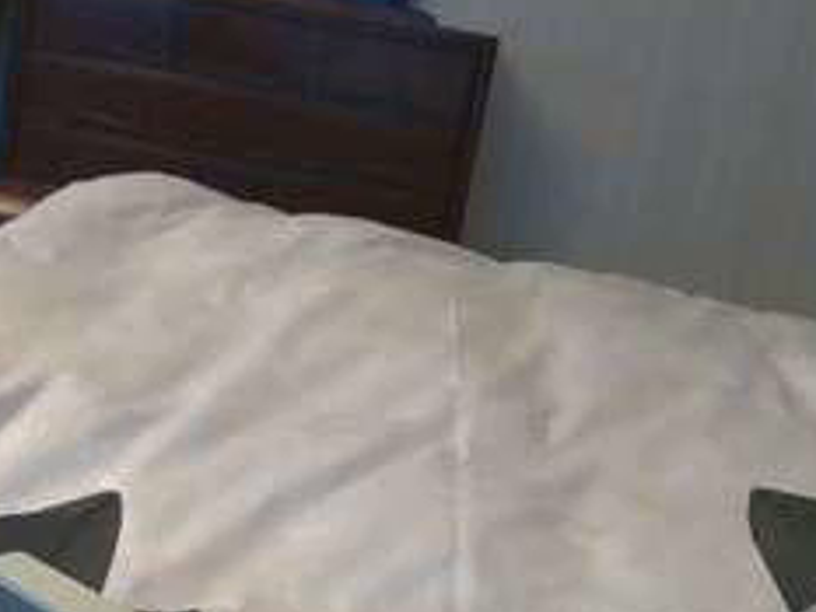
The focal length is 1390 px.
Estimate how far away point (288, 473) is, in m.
0.888
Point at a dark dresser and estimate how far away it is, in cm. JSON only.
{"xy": [274, 96], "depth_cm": 333.0}
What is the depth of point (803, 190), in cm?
378.7
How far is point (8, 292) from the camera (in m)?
1.159
